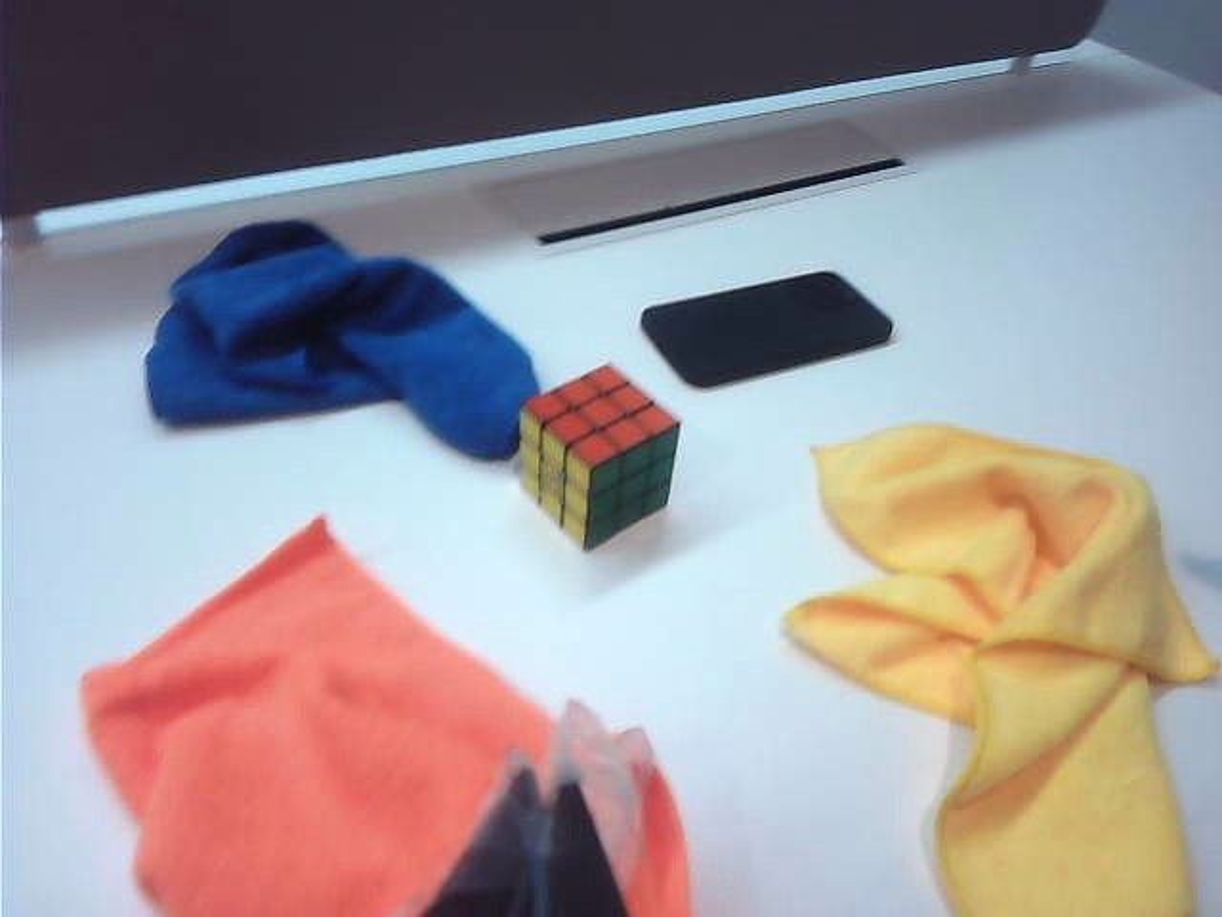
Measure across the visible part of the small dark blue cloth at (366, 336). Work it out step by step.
Real size ≈ 20.9 cm
Opposite edges: (167, 315), (526, 354)
Size in pixels = √((526 − 167)² + (354 − 315)²) = 361 px
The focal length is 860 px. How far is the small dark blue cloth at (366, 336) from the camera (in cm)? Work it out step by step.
Distance = focal length × real size ÷ size in pixels = 860 × 20.9 ÷ 361 = 49.8 cm
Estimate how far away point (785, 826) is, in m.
0.339
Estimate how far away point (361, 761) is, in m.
0.310
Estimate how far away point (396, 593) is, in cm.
40.3
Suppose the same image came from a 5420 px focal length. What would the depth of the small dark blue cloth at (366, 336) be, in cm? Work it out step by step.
Distance = focal length × real size ÷ size in pixels = 5420 × 20.9 ÷ 361 = 313.8 cm
